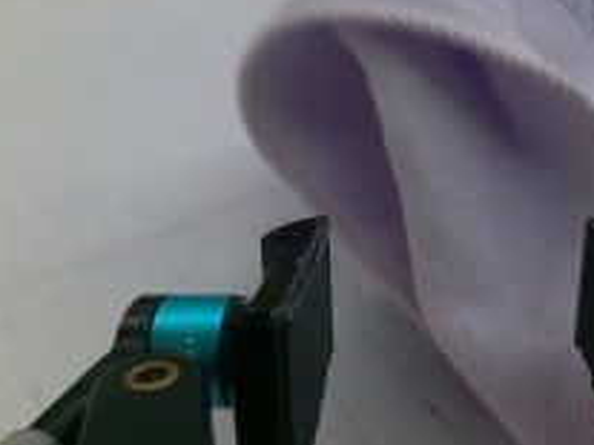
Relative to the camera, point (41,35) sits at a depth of 0.269 meters.
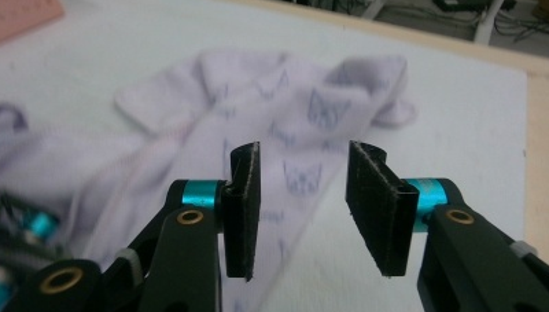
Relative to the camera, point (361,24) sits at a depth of 0.399 meters.
